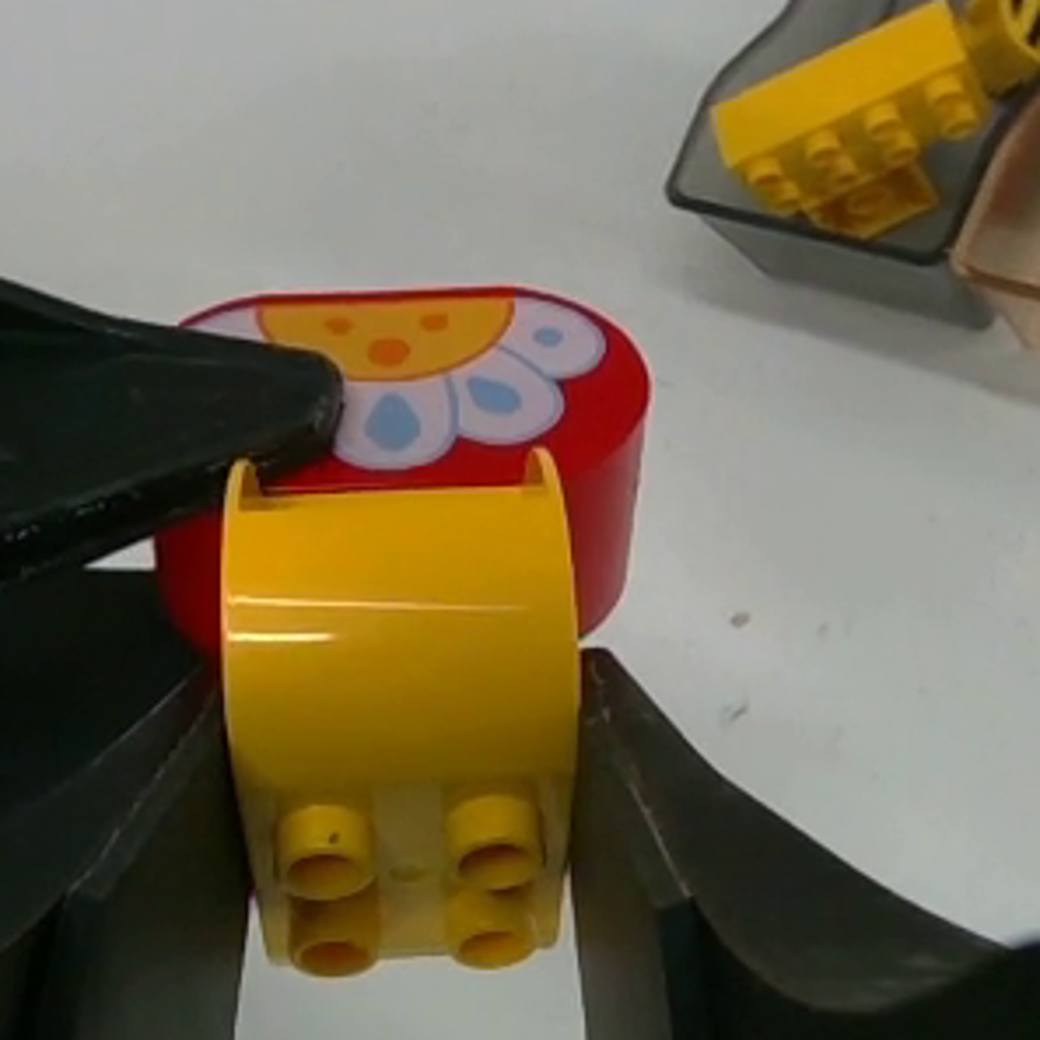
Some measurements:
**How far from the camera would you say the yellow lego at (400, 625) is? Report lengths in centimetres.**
12.5 cm

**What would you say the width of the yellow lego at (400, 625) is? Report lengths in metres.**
0.032 m

